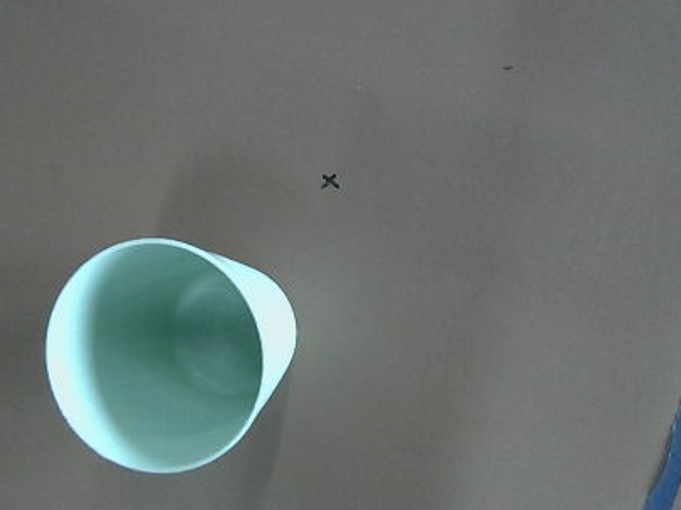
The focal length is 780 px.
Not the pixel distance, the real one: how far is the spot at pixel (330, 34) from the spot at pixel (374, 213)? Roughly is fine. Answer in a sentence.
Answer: It's about 76 millimetres.
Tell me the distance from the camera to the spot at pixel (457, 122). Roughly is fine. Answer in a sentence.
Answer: I'd say 316 millimetres.
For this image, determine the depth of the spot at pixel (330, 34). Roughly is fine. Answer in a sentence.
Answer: Its depth is about 325 millimetres.
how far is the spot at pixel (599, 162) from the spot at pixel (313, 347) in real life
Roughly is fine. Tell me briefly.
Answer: About 137 millimetres, straight-line.
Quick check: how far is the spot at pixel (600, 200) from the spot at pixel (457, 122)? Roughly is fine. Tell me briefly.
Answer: Just about 64 millimetres.
